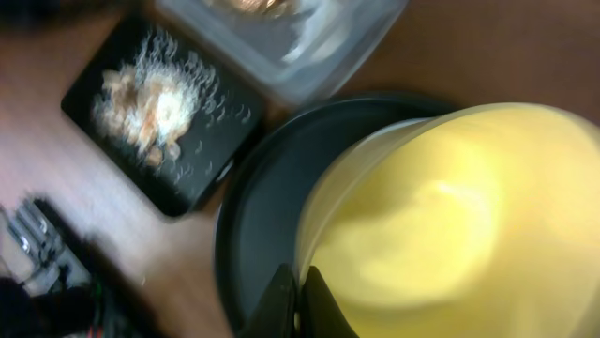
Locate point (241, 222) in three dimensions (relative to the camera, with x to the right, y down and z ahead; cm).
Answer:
(-7.1, 6.9, 38.5)

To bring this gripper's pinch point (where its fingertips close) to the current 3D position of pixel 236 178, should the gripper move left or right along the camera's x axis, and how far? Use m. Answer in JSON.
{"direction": "left", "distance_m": 0.076}

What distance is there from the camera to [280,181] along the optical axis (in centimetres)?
38.1

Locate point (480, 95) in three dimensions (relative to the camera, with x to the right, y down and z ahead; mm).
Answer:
(208, -82, 343)

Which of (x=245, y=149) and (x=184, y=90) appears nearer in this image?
(x=245, y=149)

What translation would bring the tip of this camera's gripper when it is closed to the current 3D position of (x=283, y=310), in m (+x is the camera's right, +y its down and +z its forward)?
(-0.003, -0.004, -0.029)

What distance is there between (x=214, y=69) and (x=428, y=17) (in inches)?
11.35

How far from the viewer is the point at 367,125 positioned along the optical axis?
0.365 m

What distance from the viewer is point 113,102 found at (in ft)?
1.491

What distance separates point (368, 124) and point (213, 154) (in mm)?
206

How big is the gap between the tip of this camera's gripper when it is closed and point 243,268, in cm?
30.1

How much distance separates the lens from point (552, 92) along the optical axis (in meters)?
0.326

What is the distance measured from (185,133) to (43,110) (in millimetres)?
281

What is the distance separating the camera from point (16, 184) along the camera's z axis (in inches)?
19.30

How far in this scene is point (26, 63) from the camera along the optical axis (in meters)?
0.527

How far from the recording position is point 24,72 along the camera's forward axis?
525mm

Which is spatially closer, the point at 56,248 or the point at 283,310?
the point at 283,310

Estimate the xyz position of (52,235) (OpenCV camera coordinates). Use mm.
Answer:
(-353, 97, 434)

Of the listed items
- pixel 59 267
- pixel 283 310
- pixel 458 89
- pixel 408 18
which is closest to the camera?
pixel 283 310

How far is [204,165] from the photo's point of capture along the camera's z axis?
40.9 centimetres

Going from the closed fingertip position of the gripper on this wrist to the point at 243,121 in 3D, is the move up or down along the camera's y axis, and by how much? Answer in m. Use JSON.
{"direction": "up", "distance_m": 0.097}

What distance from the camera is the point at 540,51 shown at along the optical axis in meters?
0.335

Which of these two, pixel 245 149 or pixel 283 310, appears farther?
pixel 245 149

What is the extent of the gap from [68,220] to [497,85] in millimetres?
605

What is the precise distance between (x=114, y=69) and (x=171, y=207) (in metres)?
0.243

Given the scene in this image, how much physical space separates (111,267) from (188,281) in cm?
12.5

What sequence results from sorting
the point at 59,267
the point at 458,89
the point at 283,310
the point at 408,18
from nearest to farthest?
the point at 283,310, the point at 458,89, the point at 408,18, the point at 59,267
